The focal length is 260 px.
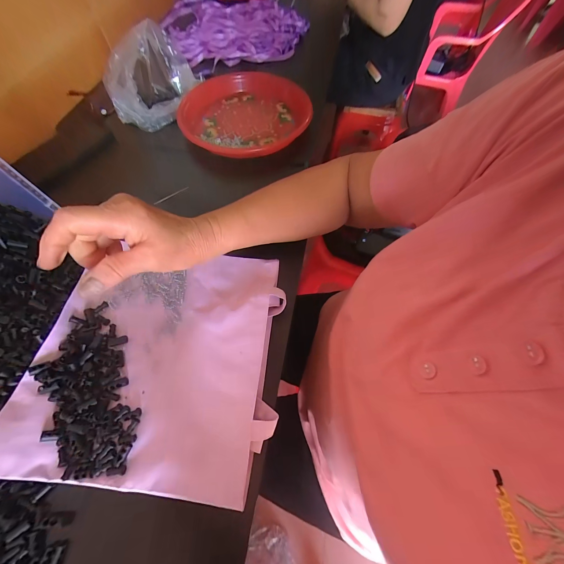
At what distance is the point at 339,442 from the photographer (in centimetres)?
27.4

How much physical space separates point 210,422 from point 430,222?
0.904 feet

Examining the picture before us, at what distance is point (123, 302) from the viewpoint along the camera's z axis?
321 millimetres

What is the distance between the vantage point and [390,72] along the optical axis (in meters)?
0.892

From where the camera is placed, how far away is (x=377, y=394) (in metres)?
0.234

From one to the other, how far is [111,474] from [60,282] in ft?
0.747

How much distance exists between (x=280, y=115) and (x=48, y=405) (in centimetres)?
54.6

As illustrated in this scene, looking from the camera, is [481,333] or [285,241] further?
[285,241]

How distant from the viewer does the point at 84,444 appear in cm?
24.4

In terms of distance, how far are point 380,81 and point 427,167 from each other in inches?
36.77

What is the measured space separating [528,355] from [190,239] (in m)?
0.260

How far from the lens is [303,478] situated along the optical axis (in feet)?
1.405

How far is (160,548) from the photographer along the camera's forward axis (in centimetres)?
25.1

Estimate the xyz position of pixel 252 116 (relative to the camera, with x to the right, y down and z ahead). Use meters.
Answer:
(-0.055, -0.313, 0.484)

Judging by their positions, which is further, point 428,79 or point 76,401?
point 428,79

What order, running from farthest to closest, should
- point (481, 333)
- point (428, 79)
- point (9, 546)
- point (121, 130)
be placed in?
1. point (428, 79)
2. point (121, 130)
3. point (9, 546)
4. point (481, 333)

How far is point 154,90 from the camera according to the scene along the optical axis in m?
0.493

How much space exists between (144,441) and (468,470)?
0.269 meters

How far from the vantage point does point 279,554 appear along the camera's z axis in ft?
2.386

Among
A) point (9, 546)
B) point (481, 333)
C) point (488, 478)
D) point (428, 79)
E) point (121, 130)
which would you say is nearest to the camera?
point (488, 478)

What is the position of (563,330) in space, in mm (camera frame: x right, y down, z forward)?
(152, 26, 138)

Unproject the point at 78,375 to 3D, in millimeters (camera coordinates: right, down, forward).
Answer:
(-211, 97, 267)

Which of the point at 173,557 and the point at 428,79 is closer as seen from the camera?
the point at 173,557
